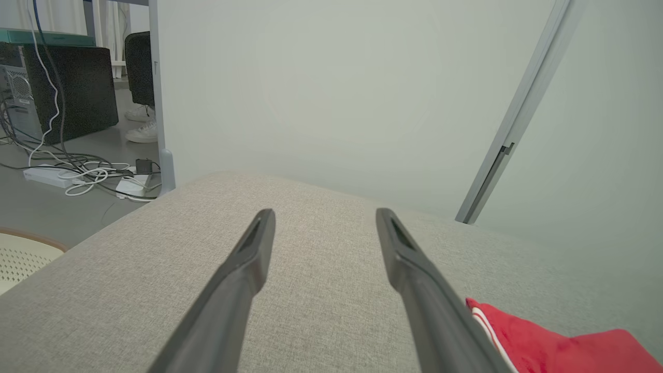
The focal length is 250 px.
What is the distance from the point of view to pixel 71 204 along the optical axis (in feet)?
3.077

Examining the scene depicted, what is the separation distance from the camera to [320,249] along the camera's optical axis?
0.316 metres

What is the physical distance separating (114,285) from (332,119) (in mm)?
589

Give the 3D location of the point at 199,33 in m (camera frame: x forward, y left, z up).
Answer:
(0.667, 0.350, 0.395)

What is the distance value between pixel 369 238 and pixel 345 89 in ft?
1.486

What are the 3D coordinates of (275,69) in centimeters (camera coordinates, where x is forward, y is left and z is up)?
(67.8, 14.5, 29.9)

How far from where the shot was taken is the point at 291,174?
79.6 cm

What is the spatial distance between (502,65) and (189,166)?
37.39 inches

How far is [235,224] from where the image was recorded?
1.104ft

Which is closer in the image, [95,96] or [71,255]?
[71,255]

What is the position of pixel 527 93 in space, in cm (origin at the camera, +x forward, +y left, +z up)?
(62.3, -49.7, 22.0)

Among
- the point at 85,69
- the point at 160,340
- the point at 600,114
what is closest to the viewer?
the point at 160,340

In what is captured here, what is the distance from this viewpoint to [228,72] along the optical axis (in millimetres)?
698

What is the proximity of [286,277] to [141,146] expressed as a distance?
1.750m

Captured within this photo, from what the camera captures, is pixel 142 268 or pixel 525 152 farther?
pixel 525 152

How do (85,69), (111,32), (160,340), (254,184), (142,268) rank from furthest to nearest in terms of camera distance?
(111,32)
(85,69)
(254,184)
(142,268)
(160,340)

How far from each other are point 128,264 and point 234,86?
1.911ft

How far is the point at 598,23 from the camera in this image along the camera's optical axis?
20.91 inches

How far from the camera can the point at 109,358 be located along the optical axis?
0.178 metres

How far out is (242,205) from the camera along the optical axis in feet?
1.269

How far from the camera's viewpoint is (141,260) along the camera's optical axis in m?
0.260

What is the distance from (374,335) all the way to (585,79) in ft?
2.553

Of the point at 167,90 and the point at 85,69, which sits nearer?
the point at 167,90
